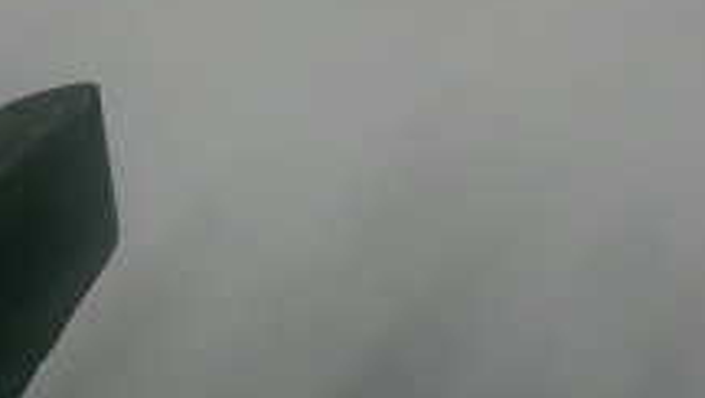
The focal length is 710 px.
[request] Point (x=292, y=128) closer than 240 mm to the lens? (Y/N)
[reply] Y
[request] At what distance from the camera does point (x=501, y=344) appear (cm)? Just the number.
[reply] 13.5
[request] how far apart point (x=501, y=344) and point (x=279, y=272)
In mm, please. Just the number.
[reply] 47
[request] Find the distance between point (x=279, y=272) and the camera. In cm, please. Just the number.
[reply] 14.9
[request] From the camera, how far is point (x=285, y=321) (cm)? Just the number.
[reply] 14.2
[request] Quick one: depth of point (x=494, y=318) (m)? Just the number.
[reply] 0.138
